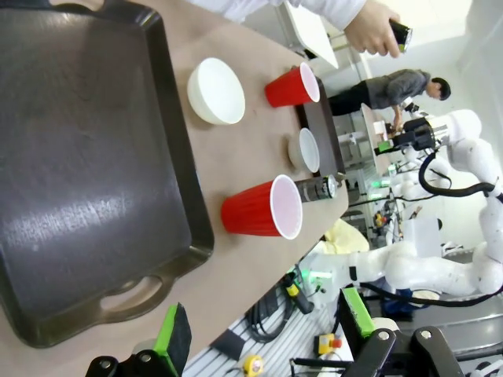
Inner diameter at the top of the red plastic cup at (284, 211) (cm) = 8.7
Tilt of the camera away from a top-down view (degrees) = 57
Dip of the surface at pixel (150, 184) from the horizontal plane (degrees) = 2
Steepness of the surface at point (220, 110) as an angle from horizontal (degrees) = 2
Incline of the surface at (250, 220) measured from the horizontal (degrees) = 79
